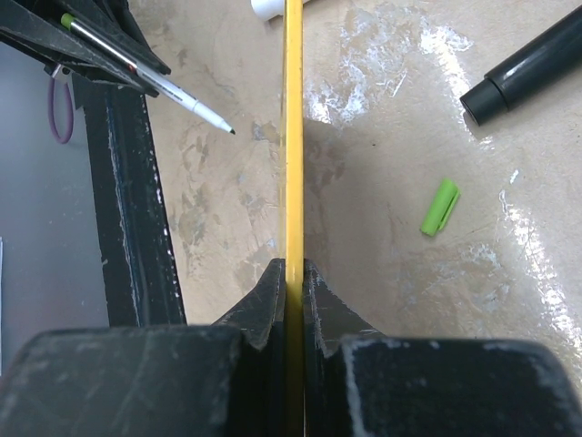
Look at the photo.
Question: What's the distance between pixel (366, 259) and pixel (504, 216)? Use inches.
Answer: 4.0 inches

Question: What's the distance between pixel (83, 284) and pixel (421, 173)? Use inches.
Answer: 16.7 inches

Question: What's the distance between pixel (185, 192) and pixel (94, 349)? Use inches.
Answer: 14.9 inches

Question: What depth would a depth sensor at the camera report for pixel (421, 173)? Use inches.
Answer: 10.8 inches

